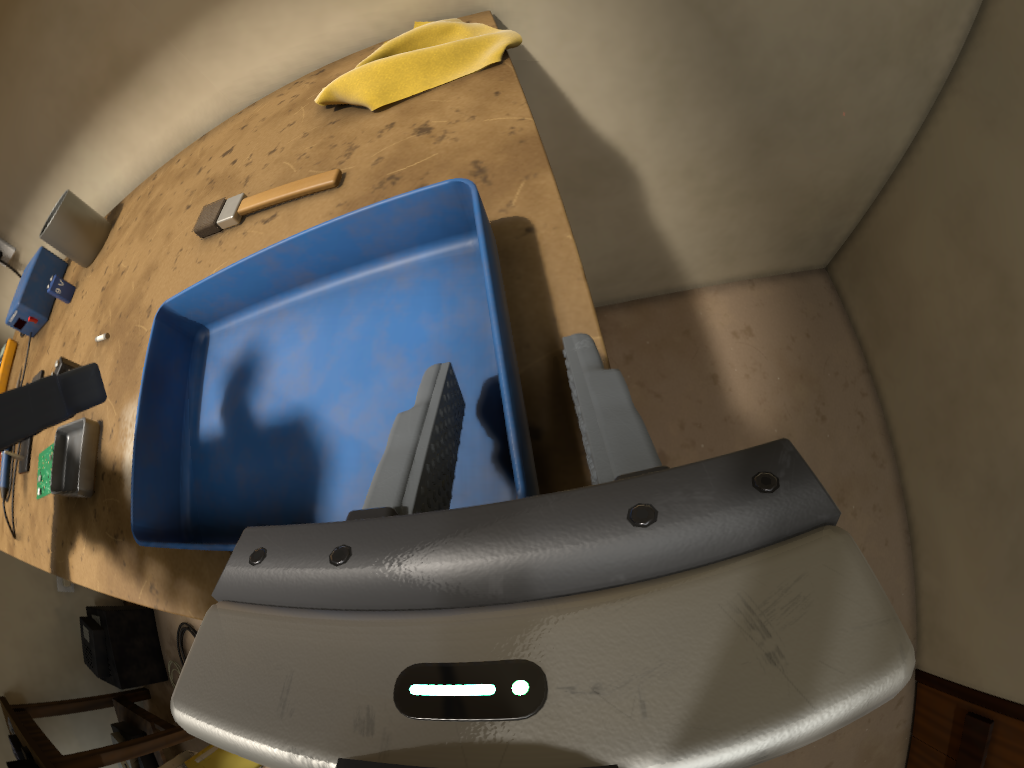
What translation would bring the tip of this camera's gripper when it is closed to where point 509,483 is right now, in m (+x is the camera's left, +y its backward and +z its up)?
(0.001, -0.012, -0.045)

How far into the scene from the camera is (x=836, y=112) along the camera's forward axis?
1.461 ft

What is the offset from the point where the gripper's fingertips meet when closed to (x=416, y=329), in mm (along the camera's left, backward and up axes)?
(46, -43, 22)

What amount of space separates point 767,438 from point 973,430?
53.0 centimetres

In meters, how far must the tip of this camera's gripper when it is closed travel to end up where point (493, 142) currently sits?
0.17

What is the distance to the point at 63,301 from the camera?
1.101ft

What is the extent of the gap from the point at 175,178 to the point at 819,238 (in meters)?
1.31

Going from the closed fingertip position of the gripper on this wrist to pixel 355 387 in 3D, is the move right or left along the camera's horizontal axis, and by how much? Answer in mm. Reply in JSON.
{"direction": "left", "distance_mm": 77}

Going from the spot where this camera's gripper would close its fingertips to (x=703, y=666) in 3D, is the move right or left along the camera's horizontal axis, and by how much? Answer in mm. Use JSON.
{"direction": "right", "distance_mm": 21}

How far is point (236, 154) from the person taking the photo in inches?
12.44

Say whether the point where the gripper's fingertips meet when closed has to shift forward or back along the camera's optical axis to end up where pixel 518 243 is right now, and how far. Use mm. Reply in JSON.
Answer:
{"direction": "forward", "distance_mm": 52}

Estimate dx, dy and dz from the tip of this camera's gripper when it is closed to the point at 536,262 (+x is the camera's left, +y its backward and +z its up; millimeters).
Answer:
(-12, -47, 56)

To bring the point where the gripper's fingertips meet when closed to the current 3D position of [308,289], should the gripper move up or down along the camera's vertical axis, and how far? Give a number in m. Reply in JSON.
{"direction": "up", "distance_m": 0.051}

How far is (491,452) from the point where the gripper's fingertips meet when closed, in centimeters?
3.8

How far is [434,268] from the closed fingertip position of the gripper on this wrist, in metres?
0.09

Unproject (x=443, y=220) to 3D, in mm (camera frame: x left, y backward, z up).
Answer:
(34, -192, 81)

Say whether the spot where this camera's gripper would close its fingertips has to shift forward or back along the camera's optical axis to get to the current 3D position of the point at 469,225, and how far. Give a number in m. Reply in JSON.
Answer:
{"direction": "forward", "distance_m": 0.046}

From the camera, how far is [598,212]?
2.290ft

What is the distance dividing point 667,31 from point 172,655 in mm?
2141

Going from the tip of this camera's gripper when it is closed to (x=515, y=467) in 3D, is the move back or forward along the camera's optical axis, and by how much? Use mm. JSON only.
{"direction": "back", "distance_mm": 28}
